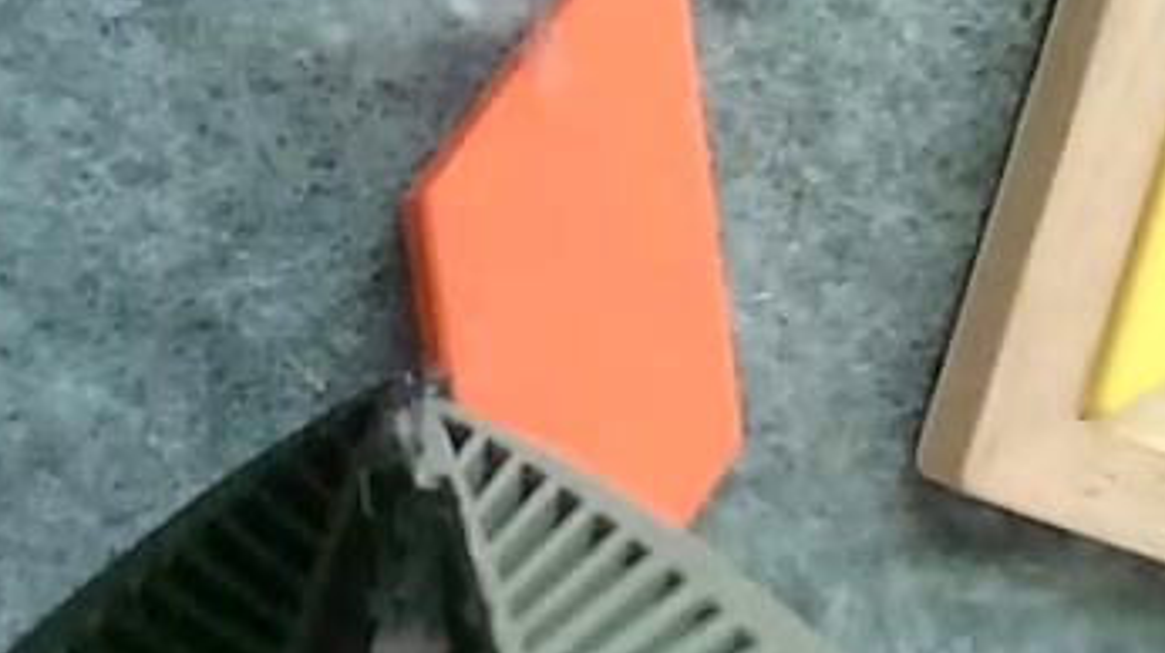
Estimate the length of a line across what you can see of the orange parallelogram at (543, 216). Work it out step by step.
Actual size ≈ 2.6 cm
Edges: (405, 233), (716, 196)
Size in pixels = √((716 − 405)² + (233 − 196)²) = 313 px
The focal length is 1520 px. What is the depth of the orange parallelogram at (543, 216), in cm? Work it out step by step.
Distance = focal length × actual size / size in pixels = 1520 × 2.6 / 313 = 12.6 cm
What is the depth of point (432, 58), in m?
0.127
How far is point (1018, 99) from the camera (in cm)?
14.1
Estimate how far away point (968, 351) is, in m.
0.136
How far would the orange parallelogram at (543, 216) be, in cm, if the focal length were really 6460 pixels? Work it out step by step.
Distance = focal length × actual size / size in pixels = 6460 × 2.6 / 313 = 53.7 cm
